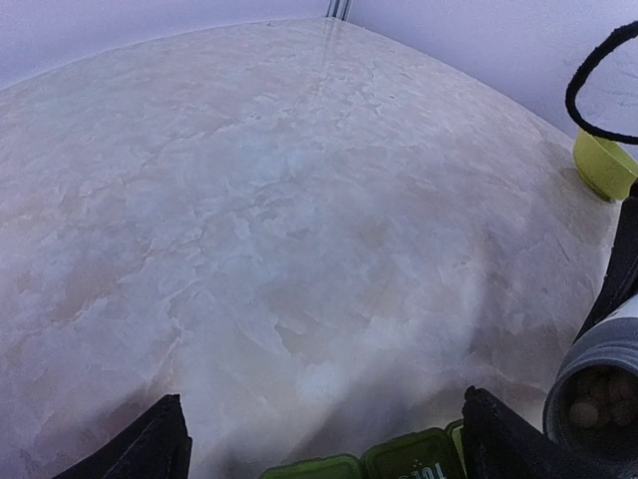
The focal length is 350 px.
[request] To centre the lime-green bowl at (608,169) in the next shot, should the wrist yaw left or right? Answer in JSON.
[reply] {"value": "right"}
[request] Would a leftward sideways sweep of the gripper, in the camera's view, be the direction that could clip the grey pill bottle at (610,344)? Answer in JSON.
[reply] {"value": "no"}
